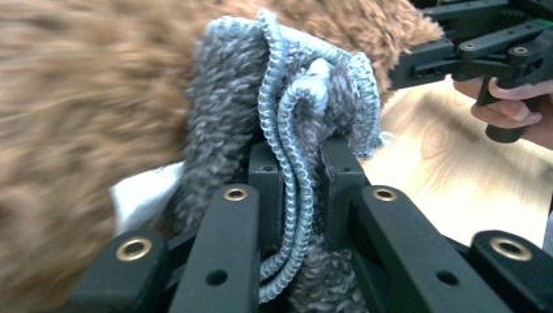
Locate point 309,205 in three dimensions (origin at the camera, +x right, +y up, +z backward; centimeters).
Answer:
(1.0, -1.5, -8.6)

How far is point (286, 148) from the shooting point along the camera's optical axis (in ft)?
0.29

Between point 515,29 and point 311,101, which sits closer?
point 311,101

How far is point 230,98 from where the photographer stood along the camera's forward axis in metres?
0.09

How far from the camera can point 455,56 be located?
0.16 meters

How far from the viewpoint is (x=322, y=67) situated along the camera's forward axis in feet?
0.30

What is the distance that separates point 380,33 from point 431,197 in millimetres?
127

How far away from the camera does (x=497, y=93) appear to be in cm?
17.6

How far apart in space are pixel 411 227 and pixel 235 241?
0.04 m

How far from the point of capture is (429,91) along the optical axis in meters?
0.28

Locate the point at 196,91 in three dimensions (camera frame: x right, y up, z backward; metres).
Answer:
(-0.028, 0.022, -0.097)

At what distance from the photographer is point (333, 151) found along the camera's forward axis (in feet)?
0.30

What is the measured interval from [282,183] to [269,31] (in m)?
0.05

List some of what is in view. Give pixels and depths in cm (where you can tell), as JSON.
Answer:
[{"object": "white tag", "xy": [140, 196]}, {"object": "folded grey knitted garment", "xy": [294, 110], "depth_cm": 9.0}]

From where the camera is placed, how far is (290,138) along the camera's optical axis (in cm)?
8.9

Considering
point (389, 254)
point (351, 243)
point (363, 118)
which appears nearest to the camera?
point (389, 254)

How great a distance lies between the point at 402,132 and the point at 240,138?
188mm

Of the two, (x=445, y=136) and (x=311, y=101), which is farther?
(x=445, y=136)
